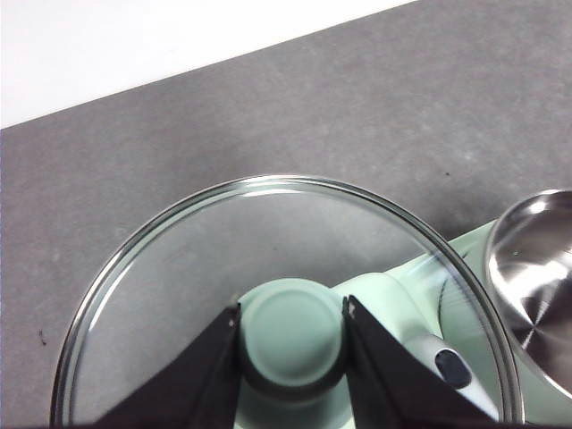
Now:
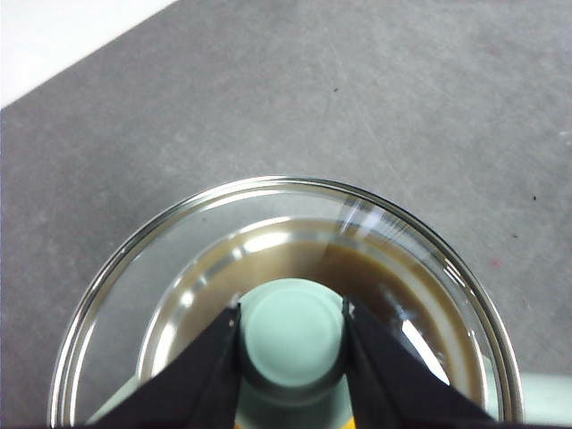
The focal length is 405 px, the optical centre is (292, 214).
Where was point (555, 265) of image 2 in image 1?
out of view
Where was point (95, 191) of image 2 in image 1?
[365, 125]
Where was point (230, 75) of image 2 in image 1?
[490, 68]
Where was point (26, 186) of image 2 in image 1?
[315, 103]
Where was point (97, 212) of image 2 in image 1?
[365, 141]
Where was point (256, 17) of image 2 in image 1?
[522, 25]
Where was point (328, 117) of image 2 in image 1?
[571, 132]
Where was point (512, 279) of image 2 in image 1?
out of view
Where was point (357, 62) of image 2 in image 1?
out of view
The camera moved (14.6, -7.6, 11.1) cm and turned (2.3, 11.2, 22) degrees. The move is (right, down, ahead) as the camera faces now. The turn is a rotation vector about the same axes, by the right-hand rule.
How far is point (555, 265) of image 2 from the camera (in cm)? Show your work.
Same point in image 1: out of view, so can't triangulate
Depth ≈ 36.0 cm
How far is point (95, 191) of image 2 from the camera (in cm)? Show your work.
Same point in image 1: (365, 125)
Lens distortion: small
With the camera's turn undone = (365, 125) rotated by (-2.3, -11.2, -22) degrees = (252, 137)
Parallax in x = 252 − 95 = 157 px
Pixels from centre = 252 − 292 = -40 px
Depth = (focal length × move right − pixels from centre × move ahead) ÷ parallax = (405 × 14.6 − (-40) × 11.1) ÷ 157 = (5913 − (-444)) ÷ 157 = 6357 ÷ 157 = 40.5 cm
